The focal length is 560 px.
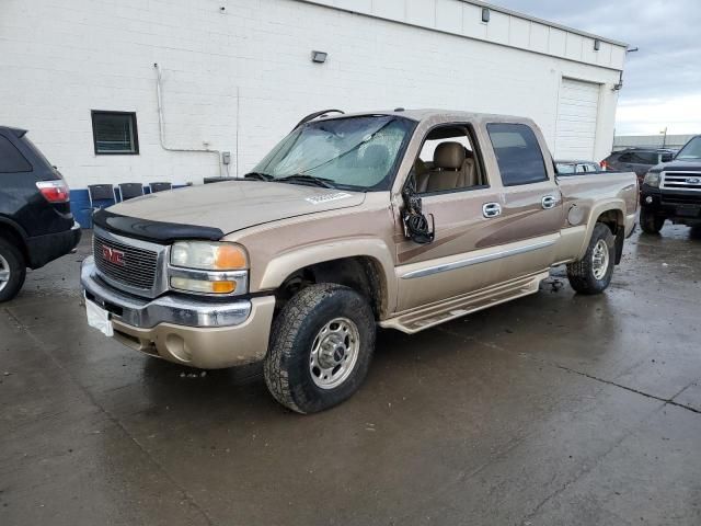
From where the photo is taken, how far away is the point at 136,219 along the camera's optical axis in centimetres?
328

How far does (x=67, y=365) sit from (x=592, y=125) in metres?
21.4

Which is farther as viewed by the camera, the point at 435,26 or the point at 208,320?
the point at 435,26

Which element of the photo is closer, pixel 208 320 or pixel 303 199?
pixel 208 320

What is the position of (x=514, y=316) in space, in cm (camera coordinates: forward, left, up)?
(552, -163, -53)

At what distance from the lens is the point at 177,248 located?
2.98 metres

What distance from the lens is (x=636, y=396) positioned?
3730 mm

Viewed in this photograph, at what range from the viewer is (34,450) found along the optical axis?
3.04 meters

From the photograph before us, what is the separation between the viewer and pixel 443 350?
459cm

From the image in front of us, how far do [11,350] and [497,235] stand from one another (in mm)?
4031

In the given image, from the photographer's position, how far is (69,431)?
3254mm

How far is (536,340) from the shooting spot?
15.8 feet

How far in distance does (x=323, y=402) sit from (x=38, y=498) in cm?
155

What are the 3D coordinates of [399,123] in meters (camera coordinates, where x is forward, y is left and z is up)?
(4.12, -0.36, 1.04)

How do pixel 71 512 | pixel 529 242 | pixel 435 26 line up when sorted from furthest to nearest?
pixel 435 26
pixel 529 242
pixel 71 512

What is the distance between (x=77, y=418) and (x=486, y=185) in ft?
10.9

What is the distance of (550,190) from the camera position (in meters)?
5.01

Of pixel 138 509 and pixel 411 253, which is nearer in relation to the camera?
pixel 138 509

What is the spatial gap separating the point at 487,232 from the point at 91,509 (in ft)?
10.5

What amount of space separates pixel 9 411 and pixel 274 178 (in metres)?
2.35

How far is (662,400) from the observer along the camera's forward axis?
3.67 meters

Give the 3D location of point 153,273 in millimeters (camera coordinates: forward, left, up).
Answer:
(3078, 1090, -58)

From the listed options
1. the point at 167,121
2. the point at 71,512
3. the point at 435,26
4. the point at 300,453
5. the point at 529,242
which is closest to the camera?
the point at 71,512
